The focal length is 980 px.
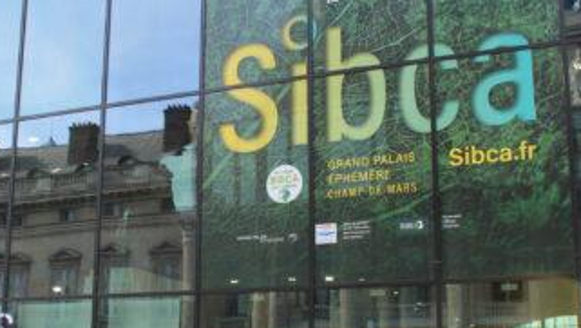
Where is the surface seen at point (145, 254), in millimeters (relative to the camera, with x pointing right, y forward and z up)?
(-2319, 15563, -1451)

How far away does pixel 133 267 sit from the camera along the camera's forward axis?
1564cm

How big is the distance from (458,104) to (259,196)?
10.6 feet

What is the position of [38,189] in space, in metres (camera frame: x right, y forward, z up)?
(-4.39, 16.79, -0.43)

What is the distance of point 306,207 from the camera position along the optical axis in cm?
1463

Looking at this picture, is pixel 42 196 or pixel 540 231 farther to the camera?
pixel 42 196

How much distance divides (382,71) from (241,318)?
13.8ft

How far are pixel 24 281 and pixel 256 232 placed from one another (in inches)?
174

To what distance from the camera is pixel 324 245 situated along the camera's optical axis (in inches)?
567

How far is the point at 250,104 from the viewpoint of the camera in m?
15.4

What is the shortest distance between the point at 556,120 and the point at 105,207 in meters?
7.14

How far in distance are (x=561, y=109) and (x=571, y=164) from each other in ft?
2.48

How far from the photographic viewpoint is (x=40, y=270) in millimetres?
16314

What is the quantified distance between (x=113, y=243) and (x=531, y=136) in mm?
6709

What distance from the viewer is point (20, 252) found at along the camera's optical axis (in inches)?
652

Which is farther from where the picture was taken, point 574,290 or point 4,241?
point 4,241

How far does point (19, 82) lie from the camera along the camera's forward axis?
17.5m

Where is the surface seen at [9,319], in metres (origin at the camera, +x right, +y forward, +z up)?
(-4.77, 16.25, -2.65)

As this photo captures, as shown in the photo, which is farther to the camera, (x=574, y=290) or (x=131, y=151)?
(x=131, y=151)

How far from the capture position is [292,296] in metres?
14.4

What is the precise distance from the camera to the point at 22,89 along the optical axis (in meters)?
17.4
